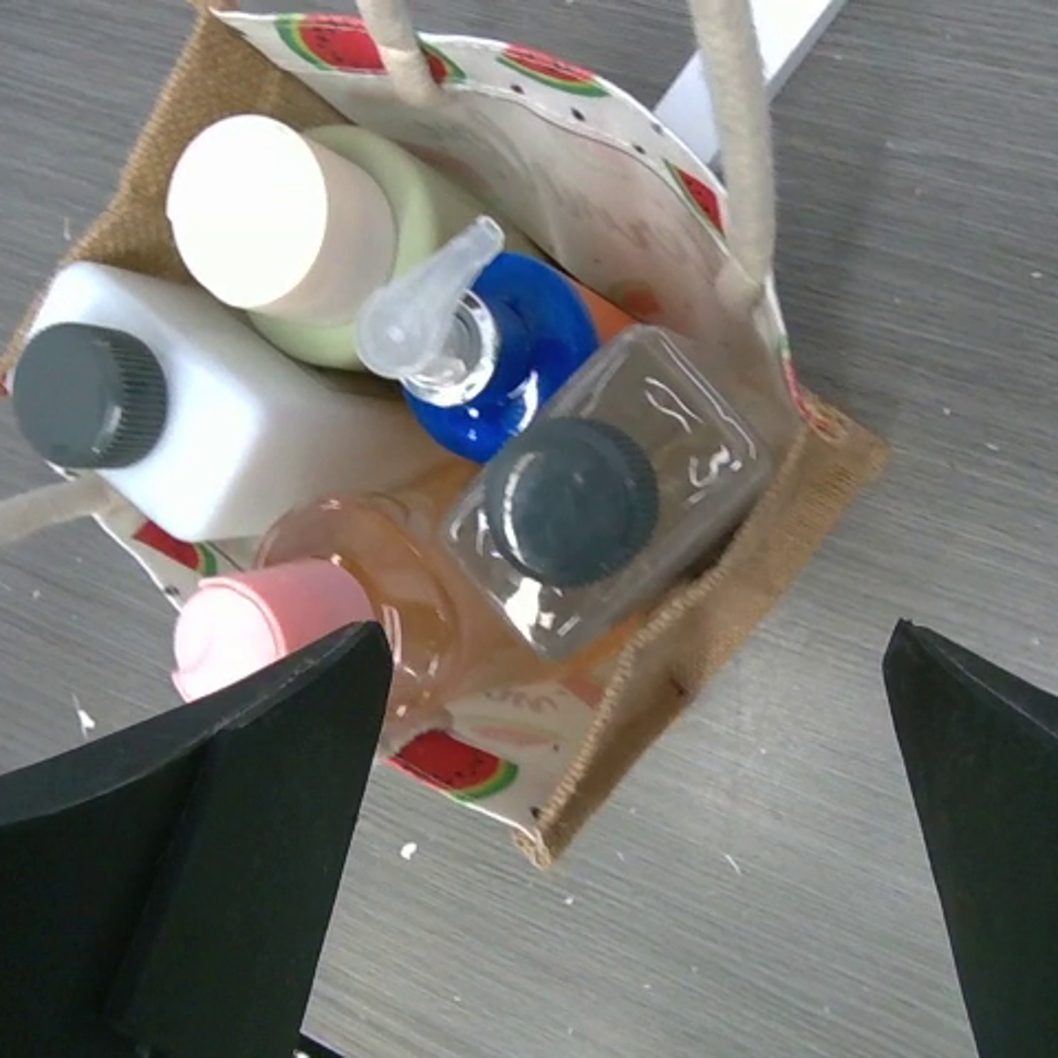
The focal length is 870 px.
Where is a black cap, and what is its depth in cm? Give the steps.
Position in the image: (89, 384)
Opposite edges: (12, 395), (166, 395)
Apparent size = 166 − 12 = 154 px
Real size ≈ 3.7 cm
Depth = focal length × real size / apparent size = 870 × 3.7 / 154 = 20.9 cm
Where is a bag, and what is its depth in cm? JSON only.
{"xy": [538, 133], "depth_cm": 24.6}
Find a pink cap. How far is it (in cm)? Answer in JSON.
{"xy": [245, 618], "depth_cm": 17.0}
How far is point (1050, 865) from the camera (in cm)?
8.9
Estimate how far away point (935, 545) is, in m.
0.33
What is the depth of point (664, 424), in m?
0.19
